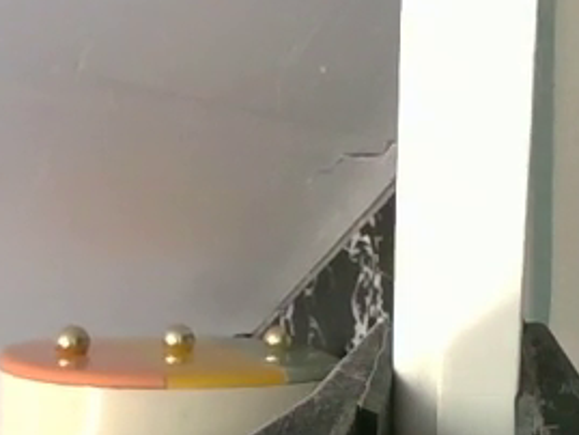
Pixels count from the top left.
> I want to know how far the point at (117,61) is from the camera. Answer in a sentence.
I'd say 61.6 cm.
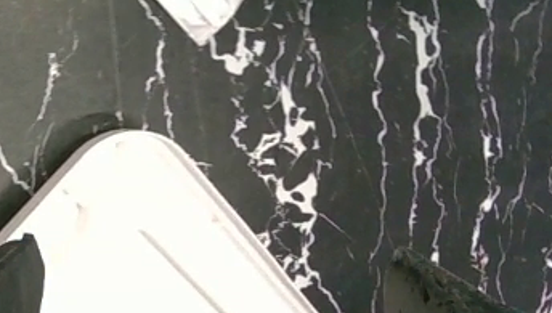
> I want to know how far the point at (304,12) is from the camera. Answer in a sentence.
I'd say 34.9 cm.
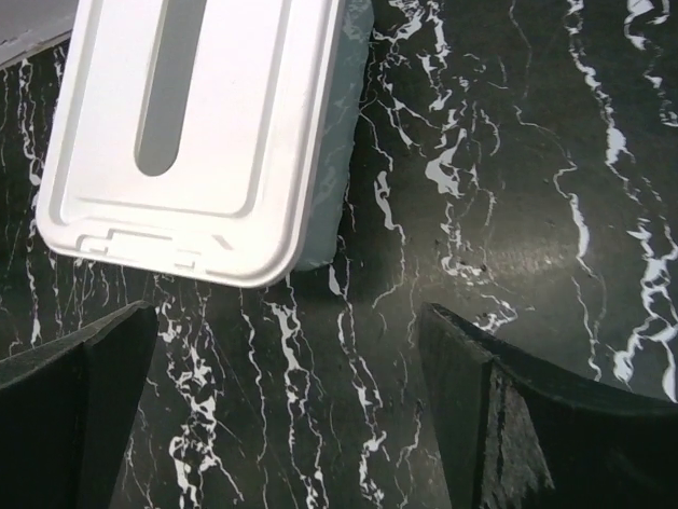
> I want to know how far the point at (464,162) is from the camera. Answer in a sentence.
I'd say 39.4 cm.
